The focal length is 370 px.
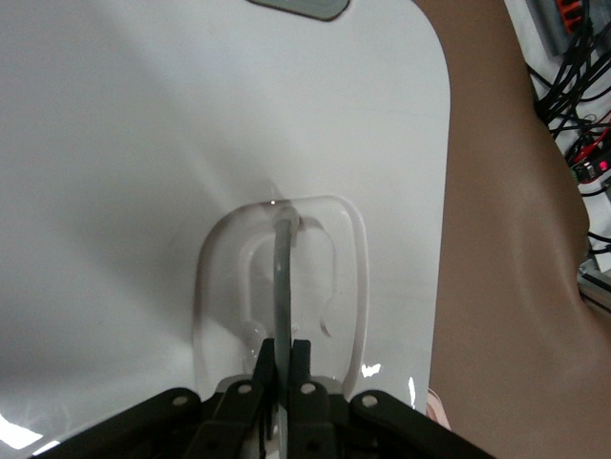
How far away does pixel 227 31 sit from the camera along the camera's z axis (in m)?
0.156

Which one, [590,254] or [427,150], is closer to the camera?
[427,150]

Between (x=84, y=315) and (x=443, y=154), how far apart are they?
0.611 ft

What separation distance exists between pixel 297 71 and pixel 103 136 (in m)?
0.089

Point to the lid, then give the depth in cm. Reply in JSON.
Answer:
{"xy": [143, 192], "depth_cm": 16.1}

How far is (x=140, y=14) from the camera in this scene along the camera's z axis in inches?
5.61

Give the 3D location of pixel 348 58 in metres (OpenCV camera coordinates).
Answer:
(0.019, -0.084, 0.176)

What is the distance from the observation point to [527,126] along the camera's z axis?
0.497 metres

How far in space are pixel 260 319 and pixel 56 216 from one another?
0.095 meters

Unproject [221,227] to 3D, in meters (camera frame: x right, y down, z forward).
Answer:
(-0.041, -0.003, 0.176)

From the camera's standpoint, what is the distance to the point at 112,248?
16.0 centimetres

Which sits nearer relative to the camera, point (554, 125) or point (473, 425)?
point (554, 125)

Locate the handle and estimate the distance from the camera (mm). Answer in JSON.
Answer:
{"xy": [284, 277], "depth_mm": 156}

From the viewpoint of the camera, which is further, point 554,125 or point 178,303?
point 554,125

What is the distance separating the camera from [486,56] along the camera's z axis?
1.518 feet

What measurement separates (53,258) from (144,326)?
4.7 centimetres

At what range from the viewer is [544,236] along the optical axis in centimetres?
54.1

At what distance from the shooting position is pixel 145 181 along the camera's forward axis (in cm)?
16.0

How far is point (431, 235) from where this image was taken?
202mm
